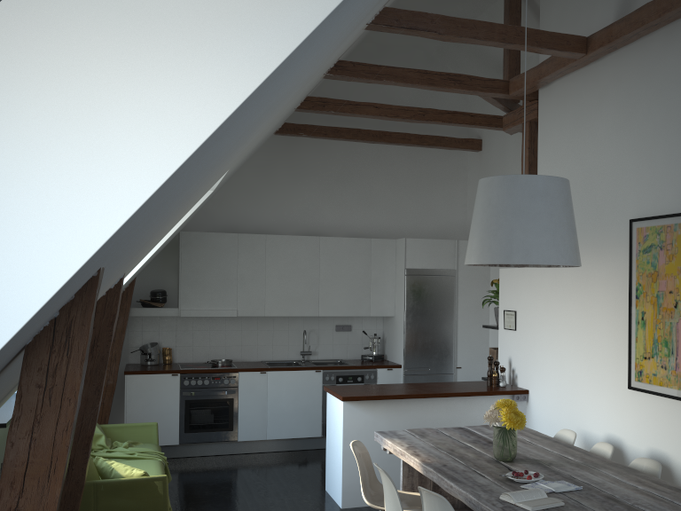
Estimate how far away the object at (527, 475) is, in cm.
426.5
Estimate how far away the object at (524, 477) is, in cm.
425.1
